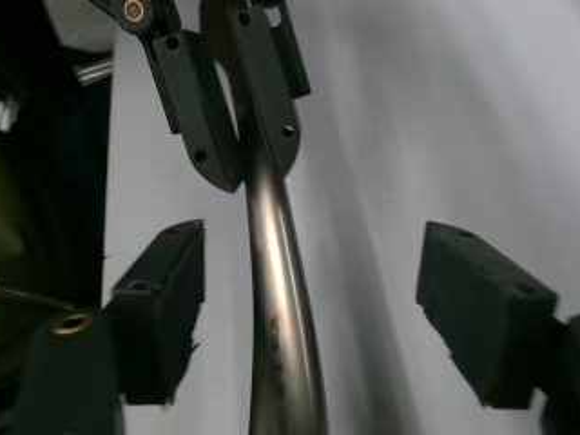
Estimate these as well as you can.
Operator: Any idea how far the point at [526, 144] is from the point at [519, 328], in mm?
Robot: 123
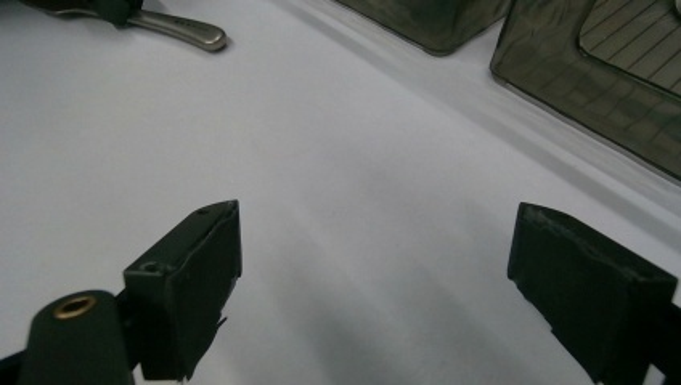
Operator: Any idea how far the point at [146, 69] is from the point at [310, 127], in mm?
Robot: 120
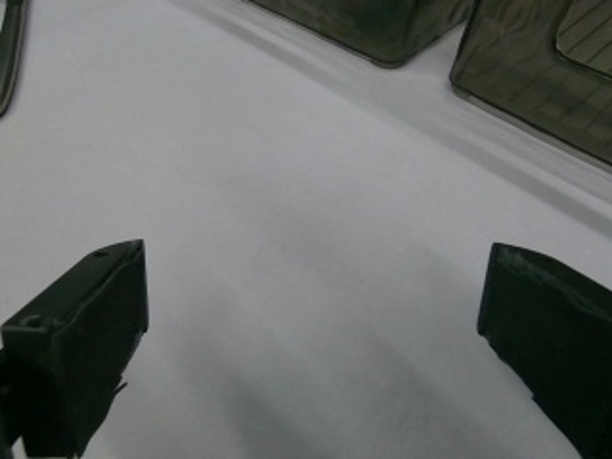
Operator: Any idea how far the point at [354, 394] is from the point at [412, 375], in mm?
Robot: 18
